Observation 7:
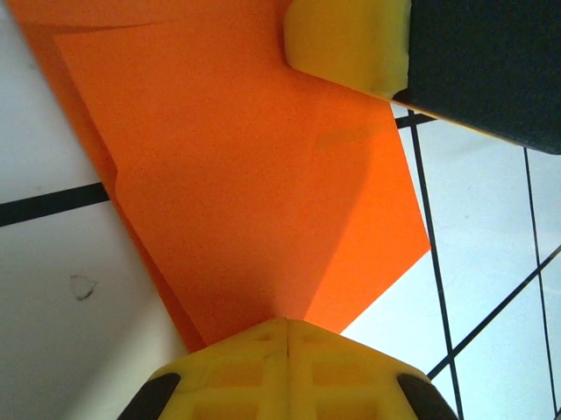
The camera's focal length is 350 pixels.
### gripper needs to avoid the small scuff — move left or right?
Right

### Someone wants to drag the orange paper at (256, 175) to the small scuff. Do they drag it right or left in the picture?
Left

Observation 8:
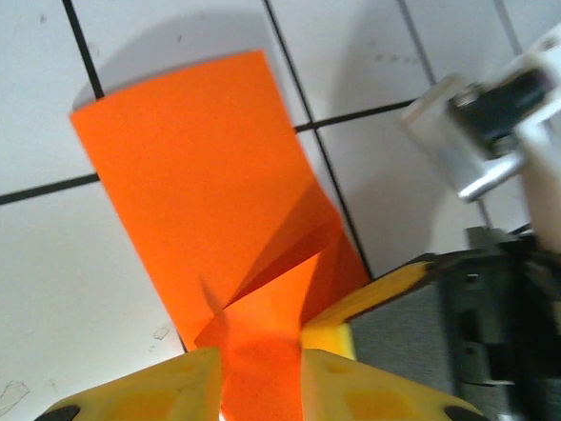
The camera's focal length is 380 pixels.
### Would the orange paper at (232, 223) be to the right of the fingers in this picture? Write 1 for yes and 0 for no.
0

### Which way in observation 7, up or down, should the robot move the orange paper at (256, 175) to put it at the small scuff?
Down

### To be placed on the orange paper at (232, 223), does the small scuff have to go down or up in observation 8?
Up

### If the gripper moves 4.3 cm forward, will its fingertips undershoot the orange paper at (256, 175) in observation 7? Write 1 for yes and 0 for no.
0

